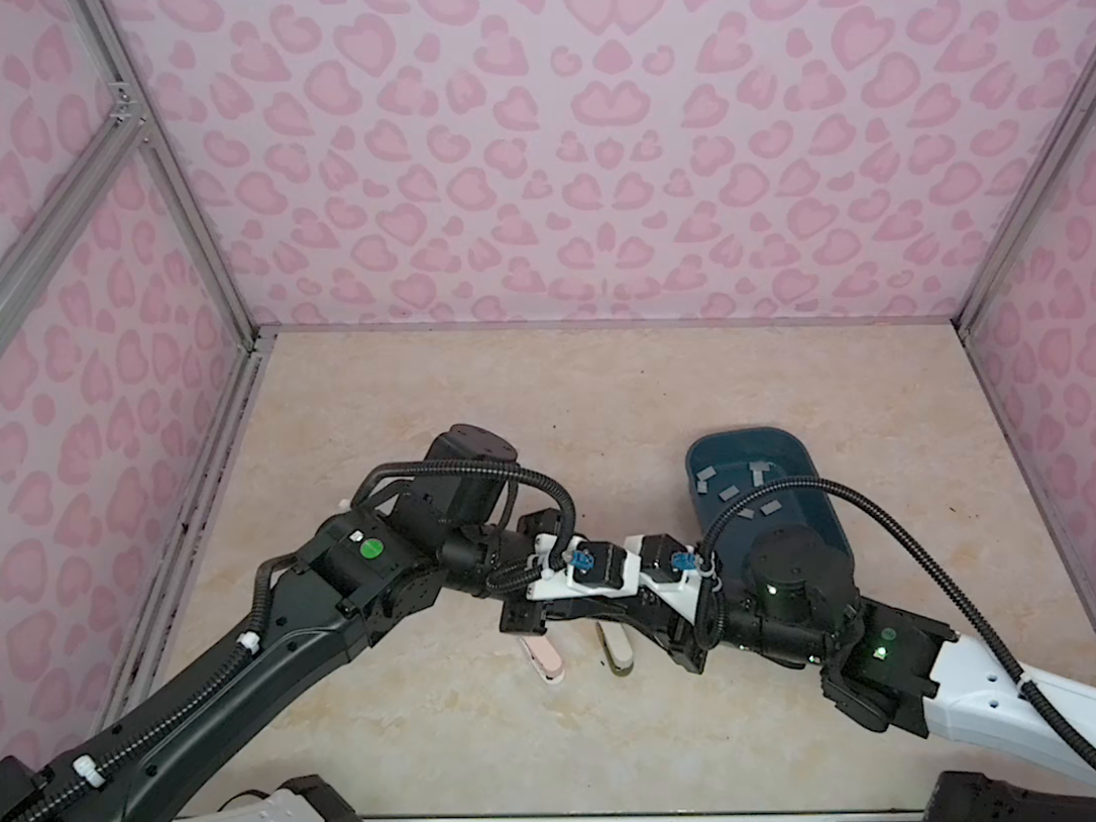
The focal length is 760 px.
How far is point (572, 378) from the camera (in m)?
1.169
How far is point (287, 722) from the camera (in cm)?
84.5
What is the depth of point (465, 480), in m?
0.548
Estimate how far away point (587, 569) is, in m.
0.552
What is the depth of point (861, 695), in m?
0.557
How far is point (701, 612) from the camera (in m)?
0.592
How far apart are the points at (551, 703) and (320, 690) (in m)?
0.267
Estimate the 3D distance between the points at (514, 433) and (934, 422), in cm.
61.6
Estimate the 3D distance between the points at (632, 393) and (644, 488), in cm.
17.4
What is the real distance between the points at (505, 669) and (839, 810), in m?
0.386
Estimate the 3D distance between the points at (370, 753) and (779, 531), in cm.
52.9
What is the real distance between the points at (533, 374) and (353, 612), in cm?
71.6
